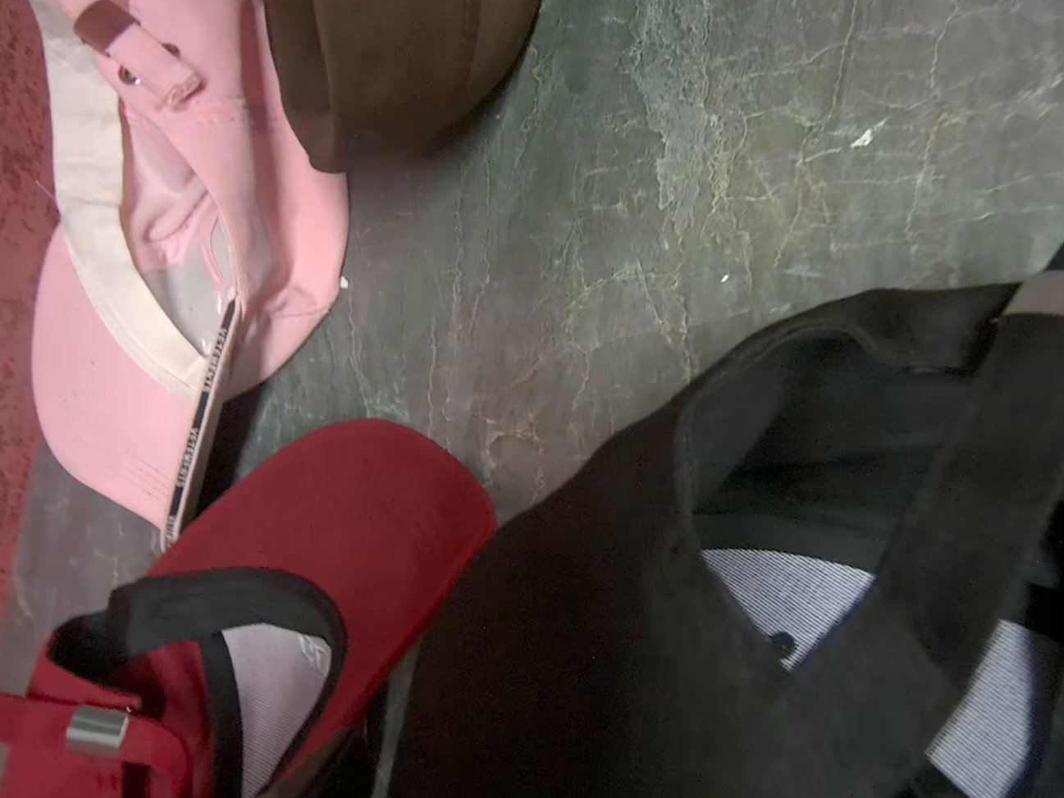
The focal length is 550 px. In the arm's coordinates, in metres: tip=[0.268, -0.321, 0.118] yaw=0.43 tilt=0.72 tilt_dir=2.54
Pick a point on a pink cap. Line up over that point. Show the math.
Pink cap: at (193, 259)
Going straight down, the gripper lands at: (739, 633)
Error right in the picture ≈ -0.316 m
Error up in the picture ≈ 0.182 m
Picture right, in the arm's axes = (cos(yaw), sin(yaw)) = (cos(0.43), sin(0.43)) = (0.909, 0.417)
Picture up, in the arm's axes = (-sin(yaw), cos(yaw)) = (-0.417, 0.909)
Move = error right × picture right + error up × picture up = -0.316 × (0.909, 0.417) + 0.182 × (-0.417, 0.909) = (-0.363, 0.034) m
Target = tip + move = (0.268, -0.321) + (-0.363, 0.034) = (-0.095, -0.287) m
Length of the move = √((-0.363)² + 0.034²) = 0.365 m
Lined up to begin with (within 0.02 m)? 0.365 ≥ 0.02, so no
